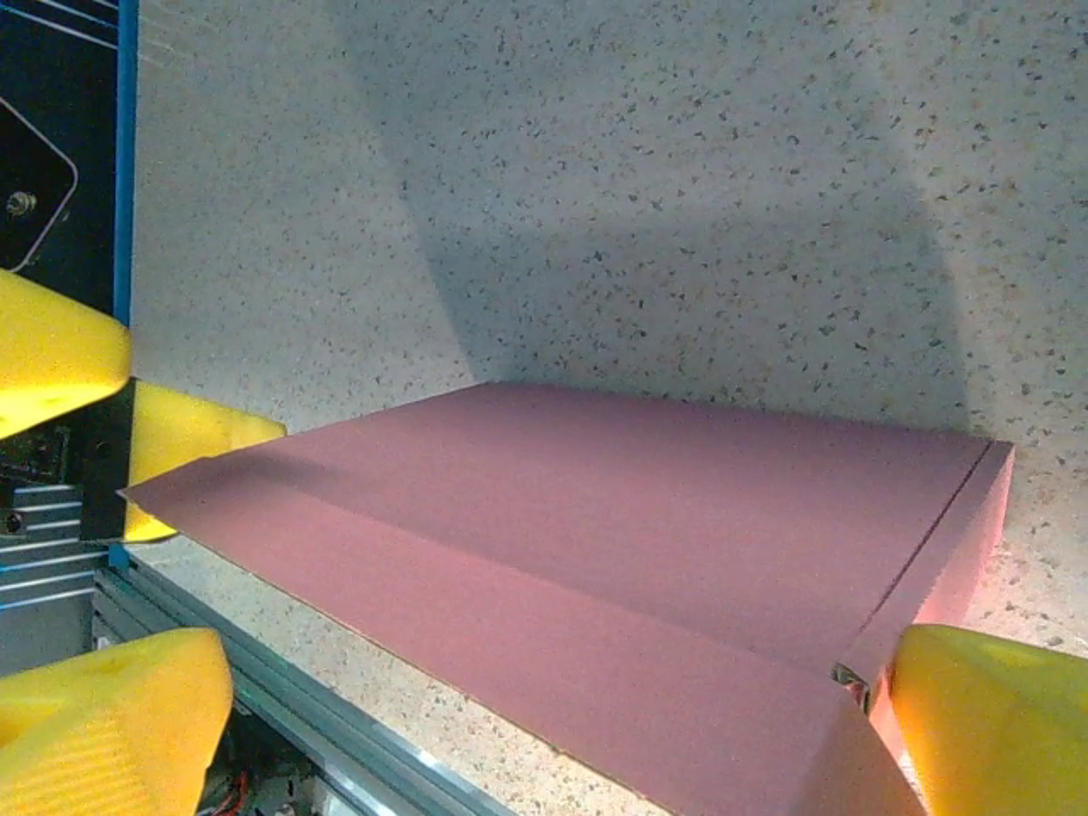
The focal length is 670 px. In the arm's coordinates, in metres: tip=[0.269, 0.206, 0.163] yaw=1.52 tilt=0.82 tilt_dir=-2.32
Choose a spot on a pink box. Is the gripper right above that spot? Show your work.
Pink box: pixel (648, 578)
Where the gripper would land: (557, 661)
Offset right in the picture ≈ -0.002 m
Offset up in the picture ≈ 0.007 m
Picture right, in the arm's axes = (cos(yaw), sin(yaw)) = (cos(1.52), sin(1.52)) = (0.051, 0.999)
Picture up, in the arm's axes = (-sin(yaw), cos(yaw)) = (-0.999, 0.051)
Move = offset right × picture right + offset up × picture up = -0.002 × (0.051, 0.999) + 0.007 × (-0.999, 0.051) = (-0.007, -0.002) m
Goal = tip + move = (0.269, 0.206) + (-0.007, -0.002) = (0.262, 0.204) m
Length of the move = √((-0.007)² + (-0.002)²) = 0.007 m
Lined up (within 0.02 m)? 0.007 < 0.02, so yes
